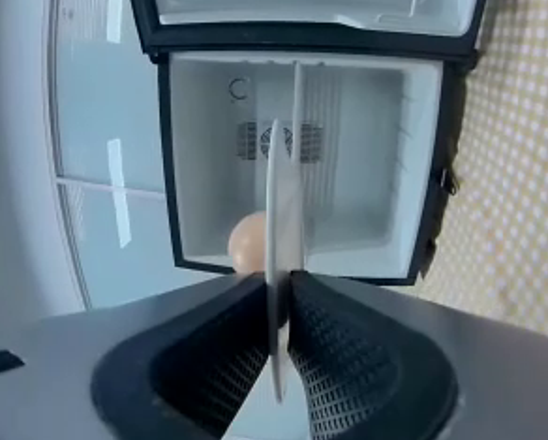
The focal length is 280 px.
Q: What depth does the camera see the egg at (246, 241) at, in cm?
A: 15.6 centimeters
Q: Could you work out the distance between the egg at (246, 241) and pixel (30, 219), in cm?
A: 219.8 centimeters
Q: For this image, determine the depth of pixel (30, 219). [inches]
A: 64.4 inches
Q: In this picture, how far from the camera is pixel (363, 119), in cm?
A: 57.4 centimeters
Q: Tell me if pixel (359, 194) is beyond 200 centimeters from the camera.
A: no
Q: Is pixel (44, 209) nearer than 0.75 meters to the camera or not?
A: no
